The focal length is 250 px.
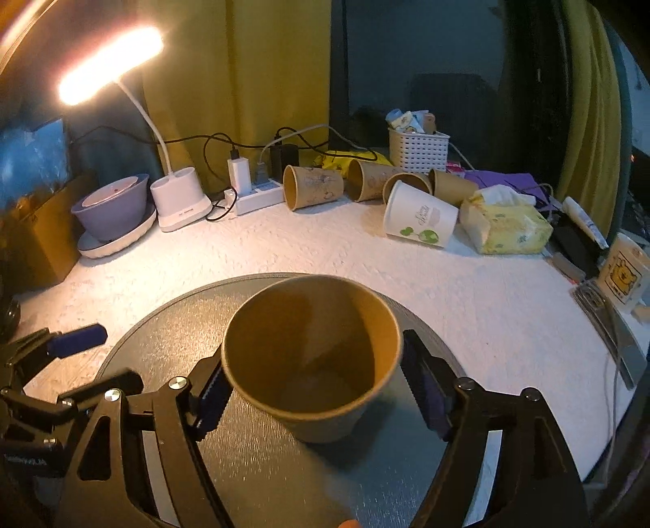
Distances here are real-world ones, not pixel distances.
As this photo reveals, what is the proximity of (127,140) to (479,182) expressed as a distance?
0.67 m

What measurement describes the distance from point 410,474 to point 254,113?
506 millimetres

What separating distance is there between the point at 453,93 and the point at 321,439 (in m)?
0.85

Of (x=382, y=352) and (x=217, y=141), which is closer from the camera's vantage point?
(x=382, y=352)

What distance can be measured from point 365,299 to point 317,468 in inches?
4.10

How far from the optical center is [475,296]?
8.56 inches

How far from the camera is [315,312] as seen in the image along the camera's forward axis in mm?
134

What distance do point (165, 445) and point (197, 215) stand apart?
1.290 ft

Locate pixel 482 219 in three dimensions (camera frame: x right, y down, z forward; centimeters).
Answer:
(19.7, -6.0, 26.2)

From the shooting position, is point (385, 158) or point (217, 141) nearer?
point (217, 141)

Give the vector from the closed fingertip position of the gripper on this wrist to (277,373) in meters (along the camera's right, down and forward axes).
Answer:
(-0.029, 0.028, 0.011)

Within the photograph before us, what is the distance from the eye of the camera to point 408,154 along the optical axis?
39.6cm

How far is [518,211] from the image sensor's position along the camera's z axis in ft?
0.82

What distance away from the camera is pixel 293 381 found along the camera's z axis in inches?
6.07

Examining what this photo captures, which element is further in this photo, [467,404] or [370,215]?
[370,215]

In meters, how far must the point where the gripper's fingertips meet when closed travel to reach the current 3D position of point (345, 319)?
0.01

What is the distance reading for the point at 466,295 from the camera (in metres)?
0.22

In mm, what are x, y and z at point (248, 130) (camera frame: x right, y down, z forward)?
(-134, -245, 383)

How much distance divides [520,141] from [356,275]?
1001 mm

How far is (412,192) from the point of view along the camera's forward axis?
0.887ft

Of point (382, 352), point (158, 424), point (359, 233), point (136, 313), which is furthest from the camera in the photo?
point (359, 233)

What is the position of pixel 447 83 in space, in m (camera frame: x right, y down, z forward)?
(0.366, -0.544, 0.522)

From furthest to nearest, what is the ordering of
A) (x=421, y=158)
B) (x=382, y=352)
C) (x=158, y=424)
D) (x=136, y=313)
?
(x=421, y=158) > (x=136, y=313) > (x=382, y=352) > (x=158, y=424)

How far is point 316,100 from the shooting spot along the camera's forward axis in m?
0.38

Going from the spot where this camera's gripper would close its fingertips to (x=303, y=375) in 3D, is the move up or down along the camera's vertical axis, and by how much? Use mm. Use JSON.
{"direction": "down", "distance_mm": 35}

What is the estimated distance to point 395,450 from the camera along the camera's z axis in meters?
0.12

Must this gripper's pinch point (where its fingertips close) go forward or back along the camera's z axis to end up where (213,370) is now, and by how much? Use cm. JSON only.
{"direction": "back", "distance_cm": 4.5}
